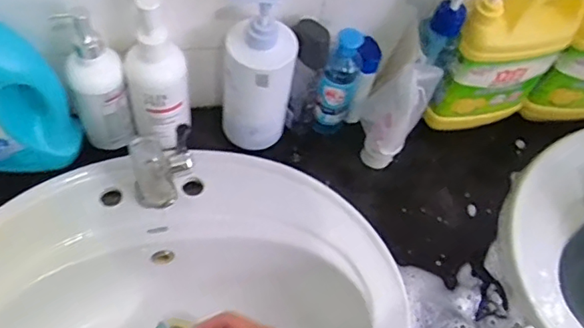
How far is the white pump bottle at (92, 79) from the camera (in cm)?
64.0
